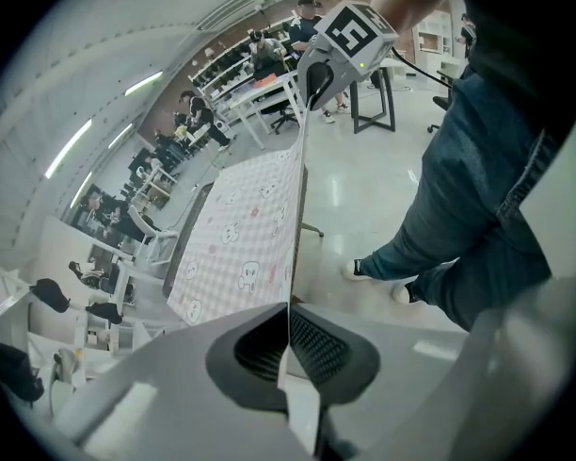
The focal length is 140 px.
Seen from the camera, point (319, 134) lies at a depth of 65.0 inches.
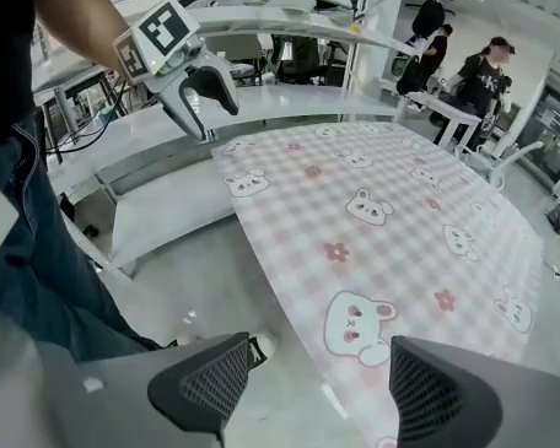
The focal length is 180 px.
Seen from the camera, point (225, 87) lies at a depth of 10.9 inches.
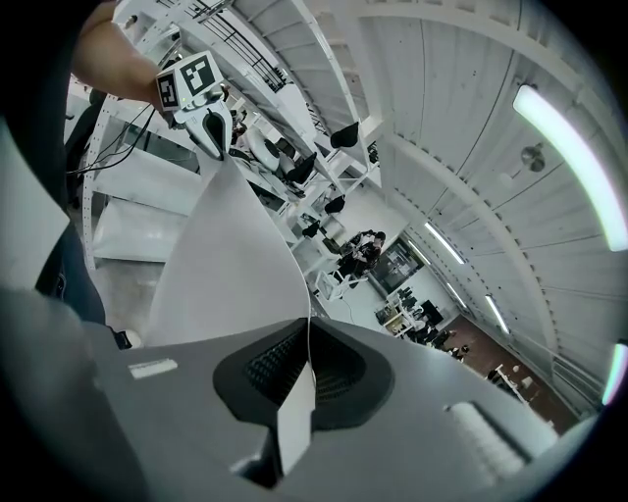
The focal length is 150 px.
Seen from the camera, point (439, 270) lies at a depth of 162.3 inches.
